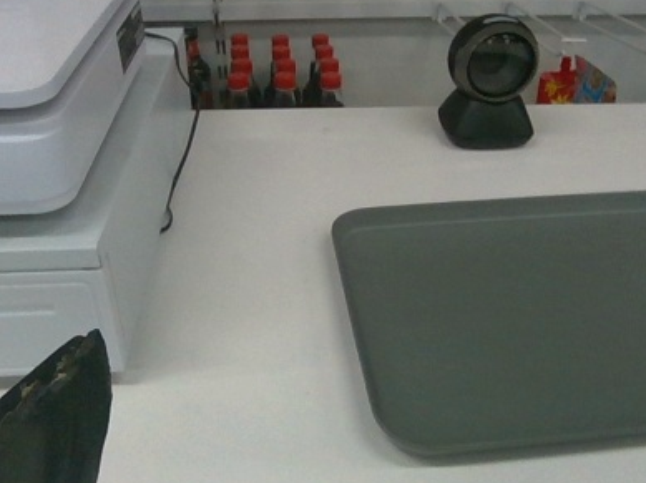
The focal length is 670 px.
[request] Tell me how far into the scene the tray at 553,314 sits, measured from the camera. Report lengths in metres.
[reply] around 0.486 metres
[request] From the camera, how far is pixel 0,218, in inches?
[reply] around 15.1 inches
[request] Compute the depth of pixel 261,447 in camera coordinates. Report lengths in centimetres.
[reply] around 39.2 centimetres
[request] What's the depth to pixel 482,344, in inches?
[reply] around 18.1 inches
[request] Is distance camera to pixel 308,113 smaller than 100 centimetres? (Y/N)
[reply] Y
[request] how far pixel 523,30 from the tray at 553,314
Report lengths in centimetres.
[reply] around 32.0 centimetres
